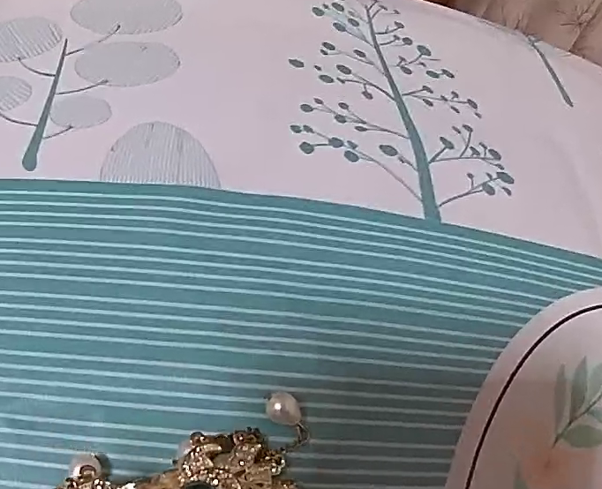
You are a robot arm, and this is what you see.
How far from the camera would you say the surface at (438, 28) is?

24.3 centimetres.

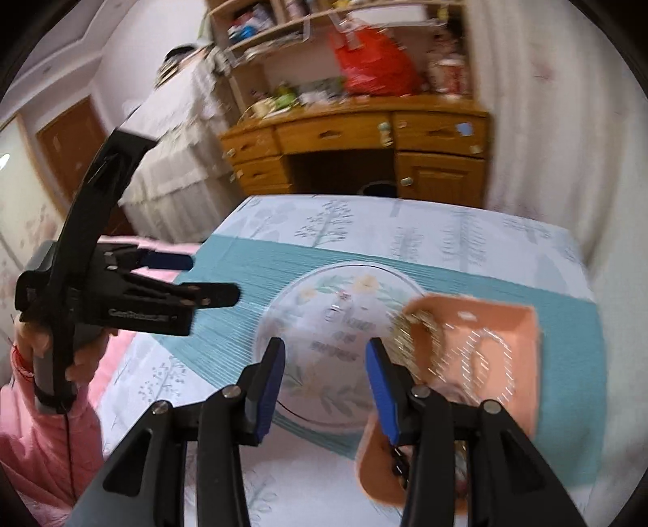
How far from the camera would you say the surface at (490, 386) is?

17.5 centimetres.

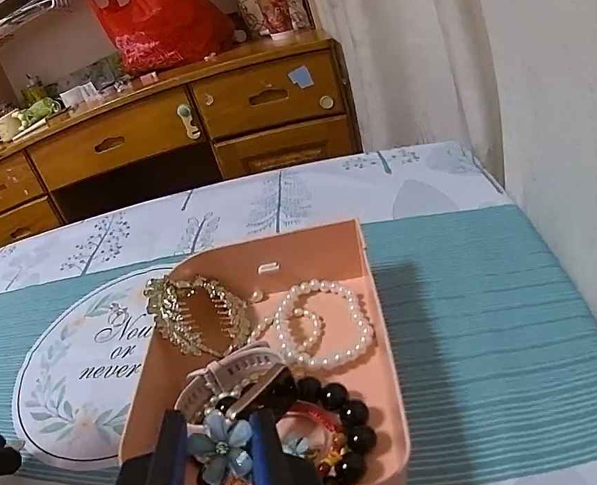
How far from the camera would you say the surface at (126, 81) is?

113.2 centimetres.

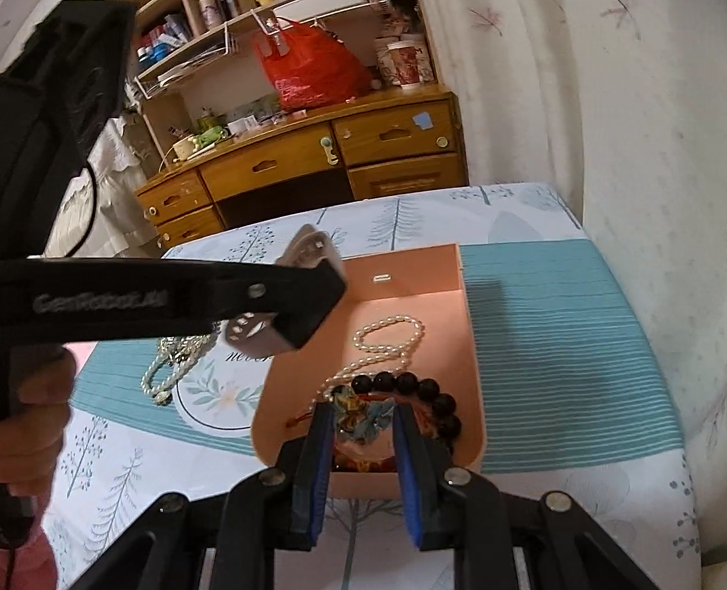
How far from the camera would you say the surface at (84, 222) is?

107.2 centimetres.

